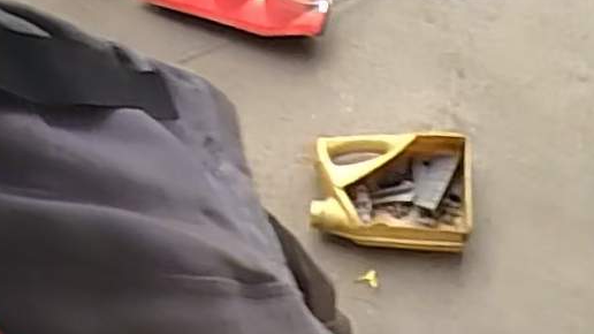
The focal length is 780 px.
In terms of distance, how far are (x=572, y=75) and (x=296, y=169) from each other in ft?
2.012

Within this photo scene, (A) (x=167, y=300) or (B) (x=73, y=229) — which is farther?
(A) (x=167, y=300)

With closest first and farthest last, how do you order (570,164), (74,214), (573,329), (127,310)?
(74,214)
(127,310)
(573,329)
(570,164)

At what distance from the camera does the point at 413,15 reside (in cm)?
169.8

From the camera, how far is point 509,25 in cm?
169.0

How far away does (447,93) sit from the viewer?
1622mm

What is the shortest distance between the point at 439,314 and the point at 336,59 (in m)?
0.561

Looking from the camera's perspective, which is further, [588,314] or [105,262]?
[588,314]

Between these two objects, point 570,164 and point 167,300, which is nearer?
point 167,300

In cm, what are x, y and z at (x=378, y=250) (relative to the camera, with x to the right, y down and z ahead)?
(15.1, 15.6, 146.8)

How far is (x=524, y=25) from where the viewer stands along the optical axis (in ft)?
5.534

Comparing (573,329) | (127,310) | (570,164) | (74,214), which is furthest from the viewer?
(570,164)

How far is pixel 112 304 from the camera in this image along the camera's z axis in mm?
319

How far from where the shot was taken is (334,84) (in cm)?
162.5

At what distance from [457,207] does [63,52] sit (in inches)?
46.33

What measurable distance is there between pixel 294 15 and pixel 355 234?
0.459 m

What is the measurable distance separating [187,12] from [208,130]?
3.843ft

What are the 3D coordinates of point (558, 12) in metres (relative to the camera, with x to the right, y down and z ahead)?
(0.558, -0.330, 1.698)

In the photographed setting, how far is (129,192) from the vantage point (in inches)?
13.28

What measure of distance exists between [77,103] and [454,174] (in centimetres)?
120.2

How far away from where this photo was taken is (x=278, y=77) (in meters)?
1.632

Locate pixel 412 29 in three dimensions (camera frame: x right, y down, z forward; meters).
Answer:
(0.246, -0.293, 1.683)

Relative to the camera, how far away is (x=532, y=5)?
170.2 cm
